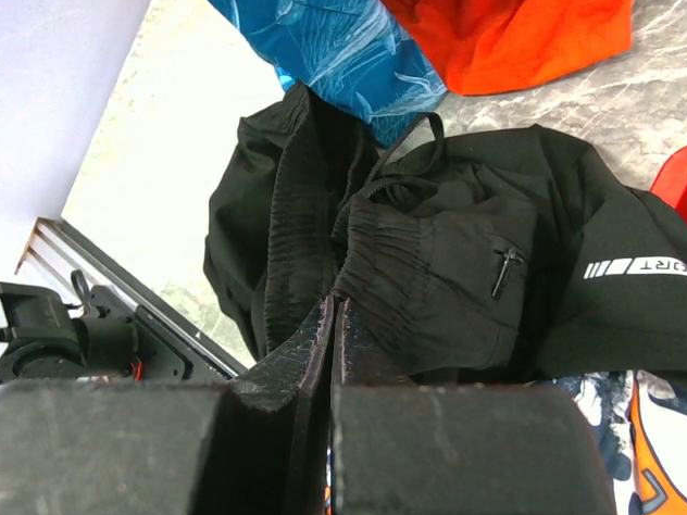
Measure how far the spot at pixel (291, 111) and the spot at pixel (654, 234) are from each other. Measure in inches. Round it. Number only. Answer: 9
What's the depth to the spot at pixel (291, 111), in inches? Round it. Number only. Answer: 12
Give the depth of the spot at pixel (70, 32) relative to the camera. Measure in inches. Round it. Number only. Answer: 23
